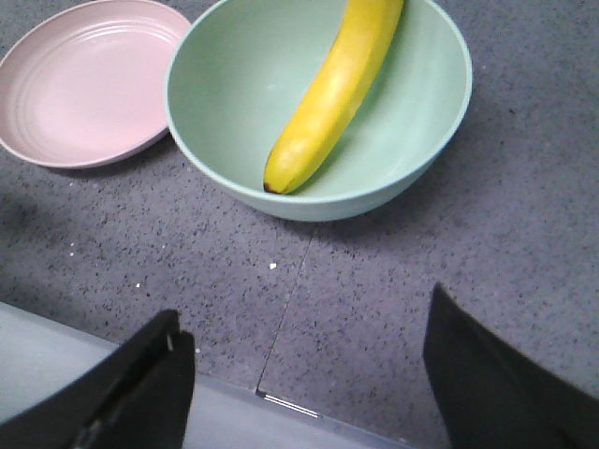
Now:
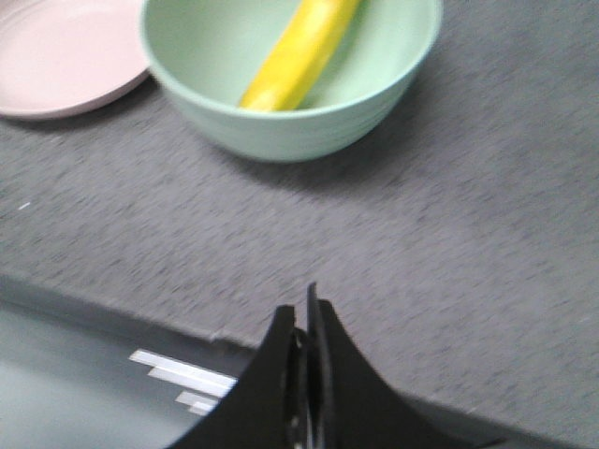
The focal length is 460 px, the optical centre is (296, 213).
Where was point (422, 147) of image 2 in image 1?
[459, 193]
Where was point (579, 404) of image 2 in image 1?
out of view
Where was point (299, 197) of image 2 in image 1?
[332, 248]
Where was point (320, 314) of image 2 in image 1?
on the gripper
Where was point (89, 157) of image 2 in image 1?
[129, 204]
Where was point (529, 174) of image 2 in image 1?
[572, 225]
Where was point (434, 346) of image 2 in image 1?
hidden
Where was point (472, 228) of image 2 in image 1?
[510, 285]
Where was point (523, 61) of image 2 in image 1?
[569, 95]
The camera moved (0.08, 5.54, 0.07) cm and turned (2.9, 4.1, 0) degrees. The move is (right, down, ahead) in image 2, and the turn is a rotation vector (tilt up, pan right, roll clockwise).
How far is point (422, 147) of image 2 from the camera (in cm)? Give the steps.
Match in image 1: (459, 193)
Lens distortion: small
With the camera's turn undone = (459, 193) rotated by (-2.9, -4.1, 0) degrees = (423, 216)
Shift in y = 216 - 147 = 69 px
Pixels from centre = 216 - 213 = 3 px
Depth = (focal length × move down - pixels from centre × move ahead) / shift = (460 × 5.54 - 3 × 0.07) / 69 = (2548.4 - 0.21) / 69 = 2548.19 / 69 = 36.9 cm
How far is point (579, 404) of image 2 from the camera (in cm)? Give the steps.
Match in image 1: out of view, so can't triangulate
Estimated depth ≈ 26.6 cm
